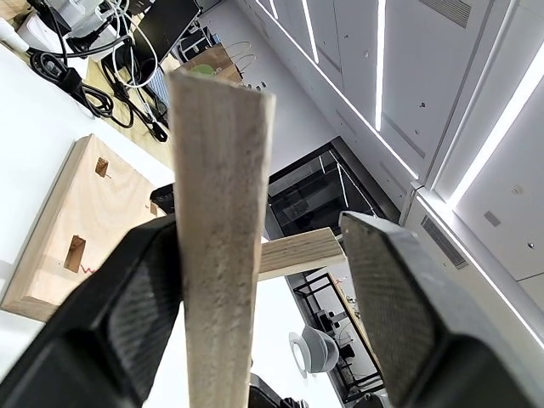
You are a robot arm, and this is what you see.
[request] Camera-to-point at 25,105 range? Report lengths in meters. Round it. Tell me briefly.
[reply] I'd say 0.29 m.
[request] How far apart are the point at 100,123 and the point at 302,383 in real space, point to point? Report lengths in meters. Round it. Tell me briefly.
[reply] Best guess: 0.72 m.
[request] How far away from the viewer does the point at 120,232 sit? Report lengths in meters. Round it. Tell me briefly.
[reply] It's 0.29 m away.
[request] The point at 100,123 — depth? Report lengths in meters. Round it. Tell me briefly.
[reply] Looks like 0.42 m.
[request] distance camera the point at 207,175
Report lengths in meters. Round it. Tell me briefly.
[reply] 0.05 m from the camera.
